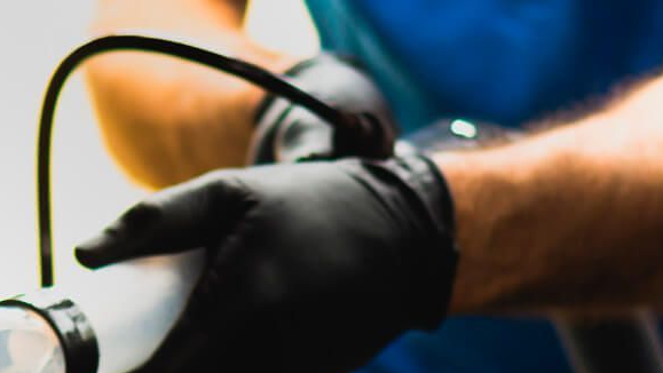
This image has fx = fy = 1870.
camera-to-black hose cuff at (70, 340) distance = 678 mm.
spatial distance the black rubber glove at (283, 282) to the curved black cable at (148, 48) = 117 mm.
